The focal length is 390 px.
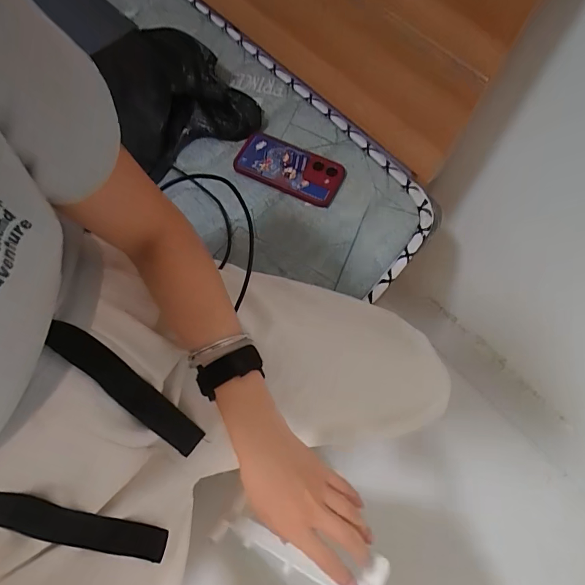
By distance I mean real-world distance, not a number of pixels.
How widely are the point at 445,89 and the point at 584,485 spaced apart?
85.8 cm

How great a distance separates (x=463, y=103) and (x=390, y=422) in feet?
1.811

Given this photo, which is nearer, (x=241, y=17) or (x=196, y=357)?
(x=196, y=357)

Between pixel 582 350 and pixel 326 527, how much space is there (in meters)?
0.830

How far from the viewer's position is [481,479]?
79.8cm

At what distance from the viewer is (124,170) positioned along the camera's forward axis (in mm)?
308

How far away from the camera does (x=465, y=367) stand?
0.937 meters

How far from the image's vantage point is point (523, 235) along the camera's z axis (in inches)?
31.81

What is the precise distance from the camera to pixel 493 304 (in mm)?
904

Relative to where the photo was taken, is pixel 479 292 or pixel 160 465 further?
pixel 479 292

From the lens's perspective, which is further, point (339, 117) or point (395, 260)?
point (339, 117)

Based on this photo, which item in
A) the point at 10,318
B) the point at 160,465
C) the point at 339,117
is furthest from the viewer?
the point at 339,117

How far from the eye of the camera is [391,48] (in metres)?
0.499

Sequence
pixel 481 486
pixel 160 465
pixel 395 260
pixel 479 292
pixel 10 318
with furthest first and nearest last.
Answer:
pixel 479 292, pixel 481 486, pixel 395 260, pixel 160 465, pixel 10 318

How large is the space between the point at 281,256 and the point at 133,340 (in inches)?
10.02

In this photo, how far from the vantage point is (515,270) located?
0.856 metres

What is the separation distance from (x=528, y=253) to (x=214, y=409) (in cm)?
73.9

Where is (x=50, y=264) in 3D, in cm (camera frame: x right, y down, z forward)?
(-15.7, -1.8, 25.4)

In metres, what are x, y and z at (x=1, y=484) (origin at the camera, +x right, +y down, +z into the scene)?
(-0.242, 0.160, 0.325)

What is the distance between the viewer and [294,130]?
641 mm

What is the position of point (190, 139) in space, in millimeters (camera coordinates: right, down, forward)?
(-163, -245, 626)

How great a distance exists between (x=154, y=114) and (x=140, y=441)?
507 mm

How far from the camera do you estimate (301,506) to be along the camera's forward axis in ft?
1.108
